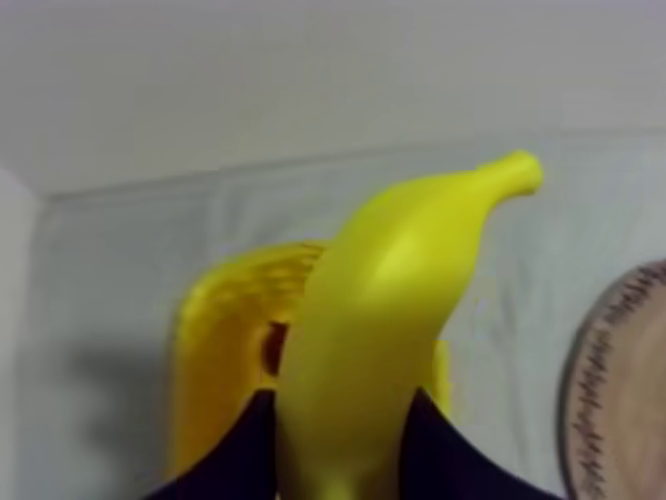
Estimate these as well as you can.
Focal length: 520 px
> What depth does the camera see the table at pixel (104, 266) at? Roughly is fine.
0.53 m
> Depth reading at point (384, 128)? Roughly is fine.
0.52 m
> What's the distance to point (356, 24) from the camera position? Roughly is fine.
0.40 m
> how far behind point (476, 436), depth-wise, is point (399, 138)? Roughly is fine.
0.11 m
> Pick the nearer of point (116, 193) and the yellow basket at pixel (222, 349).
the yellow basket at pixel (222, 349)
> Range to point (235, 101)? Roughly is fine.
0.47 m
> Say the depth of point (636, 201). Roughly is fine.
0.50 m
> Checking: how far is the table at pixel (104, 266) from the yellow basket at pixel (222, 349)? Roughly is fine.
0.22 m
